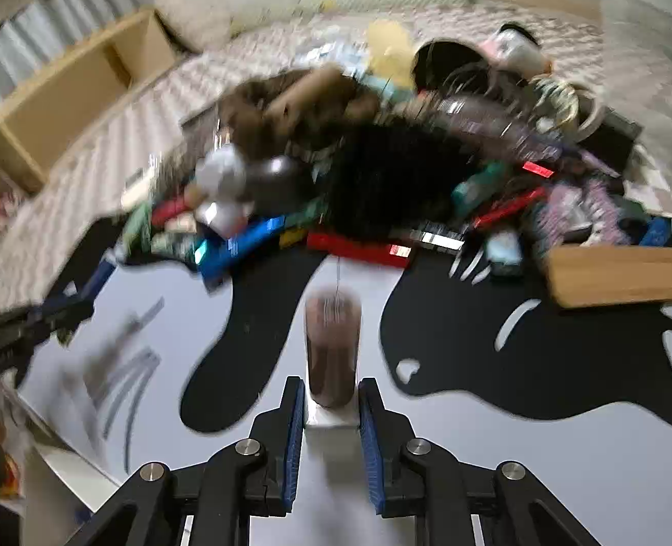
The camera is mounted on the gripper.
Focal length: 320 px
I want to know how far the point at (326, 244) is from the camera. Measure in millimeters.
238 millimeters
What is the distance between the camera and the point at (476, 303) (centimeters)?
18.4 centimeters
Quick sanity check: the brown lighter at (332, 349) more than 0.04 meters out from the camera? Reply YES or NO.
YES
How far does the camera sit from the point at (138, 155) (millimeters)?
498 millimeters
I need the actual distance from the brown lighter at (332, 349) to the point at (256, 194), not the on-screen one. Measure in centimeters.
18.8 centimeters
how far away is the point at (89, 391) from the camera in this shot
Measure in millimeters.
205 millimeters
